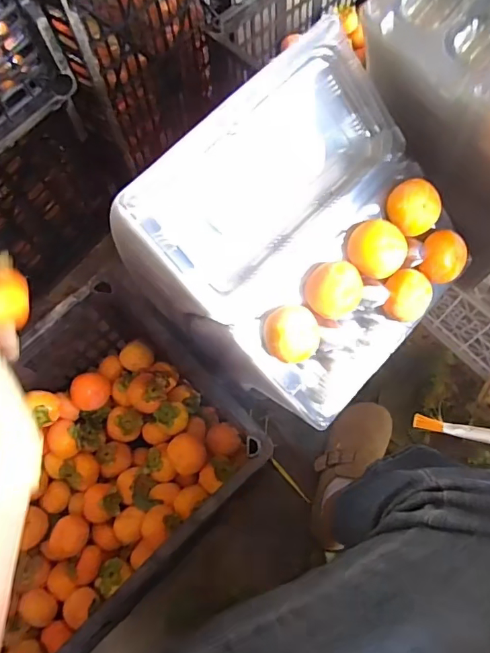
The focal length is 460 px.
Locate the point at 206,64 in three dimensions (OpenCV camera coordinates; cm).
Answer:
(-8.0, -53.8, 93.8)

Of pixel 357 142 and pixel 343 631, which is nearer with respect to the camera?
pixel 343 631

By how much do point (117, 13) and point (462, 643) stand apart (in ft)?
2.860

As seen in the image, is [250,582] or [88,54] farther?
[250,582]

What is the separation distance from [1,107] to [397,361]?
78.7 centimetres

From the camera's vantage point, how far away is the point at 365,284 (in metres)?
0.446

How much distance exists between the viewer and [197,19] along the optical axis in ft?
2.747

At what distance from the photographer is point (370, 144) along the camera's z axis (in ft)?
1.495

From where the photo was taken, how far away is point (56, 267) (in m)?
1.001

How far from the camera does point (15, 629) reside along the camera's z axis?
2.160 ft

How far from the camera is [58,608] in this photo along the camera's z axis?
68.1 centimetres

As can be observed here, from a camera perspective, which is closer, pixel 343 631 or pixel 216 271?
pixel 343 631

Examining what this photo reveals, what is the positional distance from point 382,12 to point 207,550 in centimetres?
84.6

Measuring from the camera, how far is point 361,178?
1.476ft

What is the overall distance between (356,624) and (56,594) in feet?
1.738

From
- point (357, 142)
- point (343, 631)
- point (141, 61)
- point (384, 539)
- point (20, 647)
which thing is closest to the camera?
point (343, 631)

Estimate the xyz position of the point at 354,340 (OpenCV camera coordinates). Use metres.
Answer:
(0.118, 0.015, 0.488)

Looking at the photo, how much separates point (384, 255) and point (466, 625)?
0.302 meters

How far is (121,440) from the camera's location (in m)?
0.767

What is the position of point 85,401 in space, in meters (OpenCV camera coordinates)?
(-0.257, 0.120, 0.730)

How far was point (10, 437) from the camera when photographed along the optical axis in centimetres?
37.2

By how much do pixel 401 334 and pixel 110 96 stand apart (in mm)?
637

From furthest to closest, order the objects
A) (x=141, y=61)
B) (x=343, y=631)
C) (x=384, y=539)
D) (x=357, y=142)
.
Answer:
(x=141, y=61), (x=357, y=142), (x=384, y=539), (x=343, y=631)
